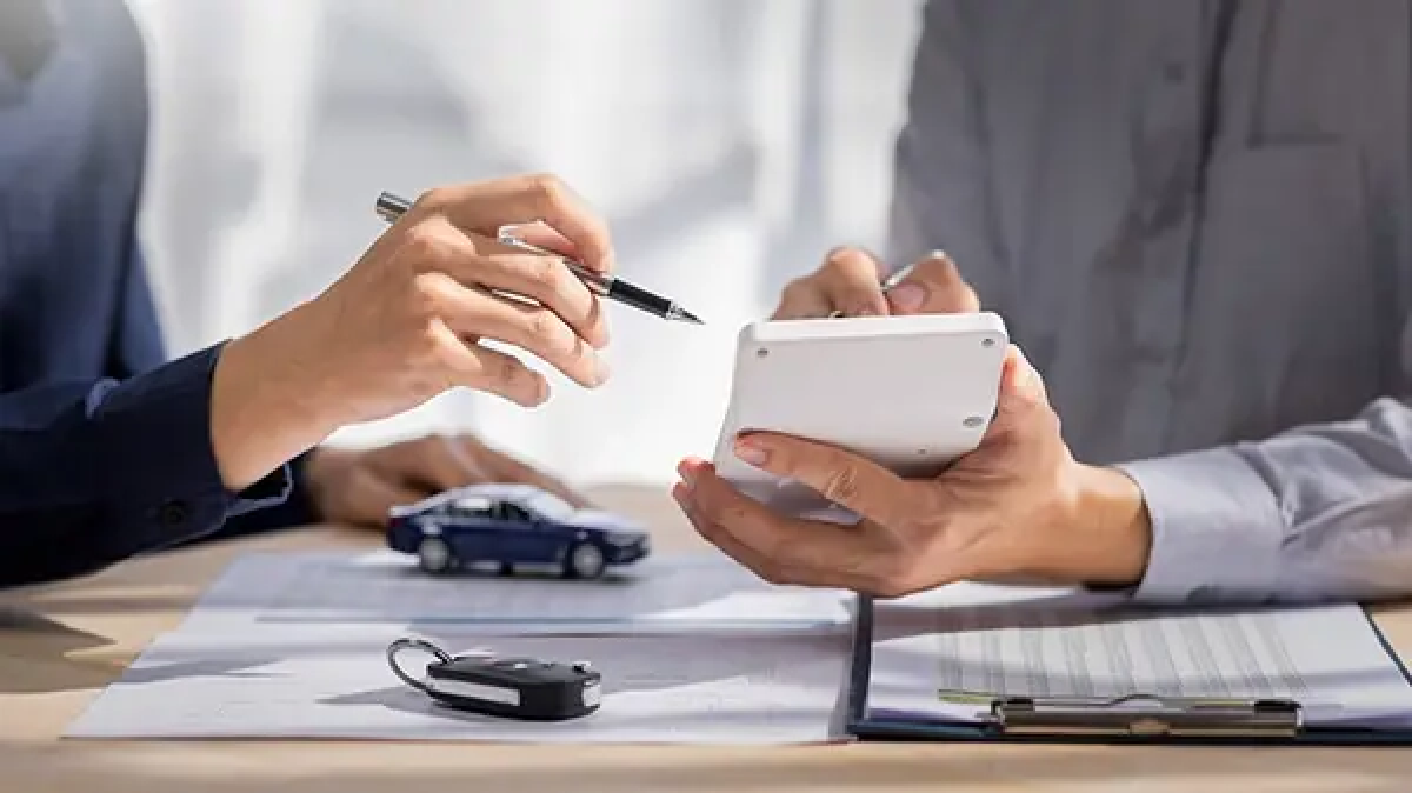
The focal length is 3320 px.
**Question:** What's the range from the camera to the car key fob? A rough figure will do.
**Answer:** About 4 ft

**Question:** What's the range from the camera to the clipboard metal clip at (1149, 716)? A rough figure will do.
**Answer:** About 4 ft

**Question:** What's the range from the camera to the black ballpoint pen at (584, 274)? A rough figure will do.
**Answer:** About 4 ft

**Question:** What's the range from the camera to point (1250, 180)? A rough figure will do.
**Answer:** About 6 ft

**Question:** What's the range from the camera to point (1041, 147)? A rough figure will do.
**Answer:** About 6 ft

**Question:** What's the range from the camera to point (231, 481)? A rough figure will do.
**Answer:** About 5 ft

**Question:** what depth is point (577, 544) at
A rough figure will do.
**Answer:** About 5 ft

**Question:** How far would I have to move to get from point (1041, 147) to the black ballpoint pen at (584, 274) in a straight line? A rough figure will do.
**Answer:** About 2 ft

